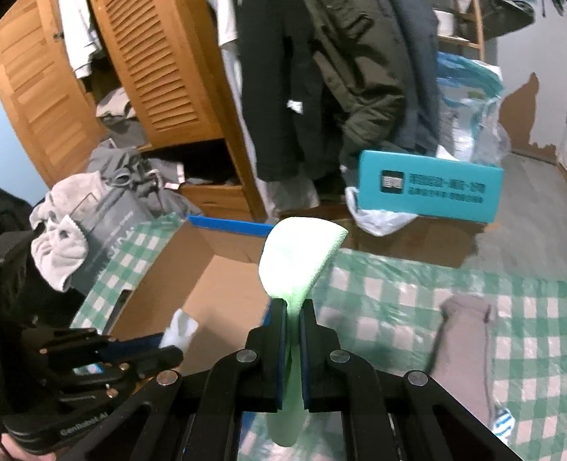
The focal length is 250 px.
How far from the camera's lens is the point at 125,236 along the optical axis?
25.71 inches

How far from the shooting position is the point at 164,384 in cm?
6.2

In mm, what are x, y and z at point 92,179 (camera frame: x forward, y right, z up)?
(703, -681, 193)

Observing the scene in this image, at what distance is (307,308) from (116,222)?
718mm

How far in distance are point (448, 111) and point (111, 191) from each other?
877 millimetres

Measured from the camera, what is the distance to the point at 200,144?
3.797 feet

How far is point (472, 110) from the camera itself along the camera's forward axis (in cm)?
38.0

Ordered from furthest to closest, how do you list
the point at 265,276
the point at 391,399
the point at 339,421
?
the point at 339,421
the point at 265,276
the point at 391,399

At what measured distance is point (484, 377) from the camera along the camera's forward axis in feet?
0.641

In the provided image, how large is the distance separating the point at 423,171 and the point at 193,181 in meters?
0.939

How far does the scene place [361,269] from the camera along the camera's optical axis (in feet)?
1.280

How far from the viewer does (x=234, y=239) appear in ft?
1.373

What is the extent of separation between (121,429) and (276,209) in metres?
0.861

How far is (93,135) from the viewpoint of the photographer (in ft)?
3.059

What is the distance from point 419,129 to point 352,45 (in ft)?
0.776

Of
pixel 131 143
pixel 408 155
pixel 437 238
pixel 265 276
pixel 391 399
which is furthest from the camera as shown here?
pixel 131 143

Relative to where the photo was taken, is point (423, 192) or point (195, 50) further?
point (195, 50)

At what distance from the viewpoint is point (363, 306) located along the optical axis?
35.4cm

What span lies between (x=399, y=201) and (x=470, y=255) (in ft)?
1.652

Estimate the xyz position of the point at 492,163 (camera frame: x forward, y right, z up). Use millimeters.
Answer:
(426, 483, 164)

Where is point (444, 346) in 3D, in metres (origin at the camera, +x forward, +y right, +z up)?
(0.234, 0.192, -0.136)

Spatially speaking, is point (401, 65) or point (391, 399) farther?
point (401, 65)

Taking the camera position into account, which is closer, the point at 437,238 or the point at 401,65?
the point at 401,65
